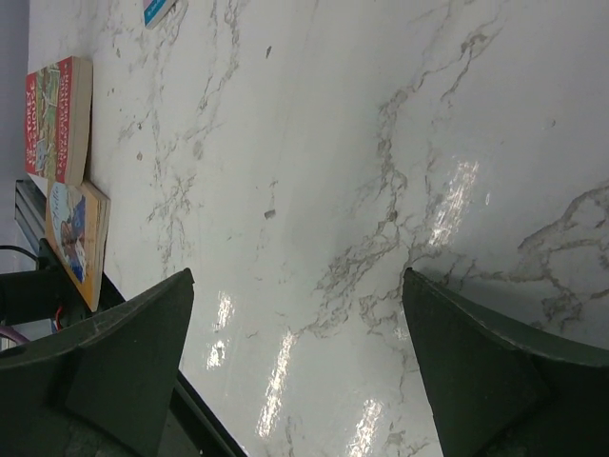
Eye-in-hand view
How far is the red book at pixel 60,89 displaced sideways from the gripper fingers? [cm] 25.7 cm to the left.
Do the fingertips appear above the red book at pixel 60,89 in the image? No.
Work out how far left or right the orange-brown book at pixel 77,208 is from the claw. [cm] 24.8 cm to the left.
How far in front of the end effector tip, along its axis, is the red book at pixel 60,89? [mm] 292 mm.
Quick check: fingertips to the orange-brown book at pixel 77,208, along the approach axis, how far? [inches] 8.1 in.
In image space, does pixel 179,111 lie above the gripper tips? Yes.
